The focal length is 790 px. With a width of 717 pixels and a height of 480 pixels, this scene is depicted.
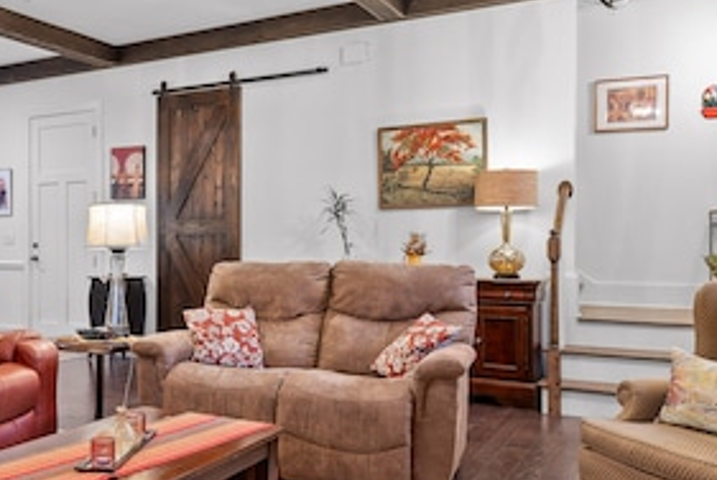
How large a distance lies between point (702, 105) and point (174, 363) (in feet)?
14.5

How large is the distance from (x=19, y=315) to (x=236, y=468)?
6200 mm

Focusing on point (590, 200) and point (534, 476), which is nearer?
point (534, 476)

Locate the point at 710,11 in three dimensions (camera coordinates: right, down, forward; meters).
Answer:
(2.49, -1.67, 6.34)

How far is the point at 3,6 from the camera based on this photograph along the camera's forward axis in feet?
19.1

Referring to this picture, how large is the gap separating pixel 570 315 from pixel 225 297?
2577 millimetres

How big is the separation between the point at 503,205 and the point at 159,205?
3170 millimetres

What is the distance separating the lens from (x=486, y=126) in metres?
6.03

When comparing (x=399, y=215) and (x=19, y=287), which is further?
(x=19, y=287)

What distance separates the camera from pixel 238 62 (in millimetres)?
6791

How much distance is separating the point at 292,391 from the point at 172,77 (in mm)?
4377

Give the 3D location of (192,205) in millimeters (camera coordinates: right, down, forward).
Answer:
(-1511, -310, 6967)

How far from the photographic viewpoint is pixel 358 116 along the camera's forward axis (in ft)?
21.1

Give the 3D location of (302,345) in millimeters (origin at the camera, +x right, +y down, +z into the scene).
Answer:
(-310, 545, 4096)

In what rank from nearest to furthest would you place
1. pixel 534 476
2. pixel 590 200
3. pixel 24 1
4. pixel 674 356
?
pixel 674 356 < pixel 534 476 < pixel 24 1 < pixel 590 200

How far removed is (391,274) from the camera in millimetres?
4098

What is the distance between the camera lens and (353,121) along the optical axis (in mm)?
6445

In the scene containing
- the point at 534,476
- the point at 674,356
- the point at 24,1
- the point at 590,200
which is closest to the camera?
the point at 674,356

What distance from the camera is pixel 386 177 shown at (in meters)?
6.32

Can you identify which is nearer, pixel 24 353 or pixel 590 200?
pixel 24 353

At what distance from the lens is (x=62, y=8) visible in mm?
5957

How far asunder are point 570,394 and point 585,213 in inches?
70.6

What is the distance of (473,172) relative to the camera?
604cm
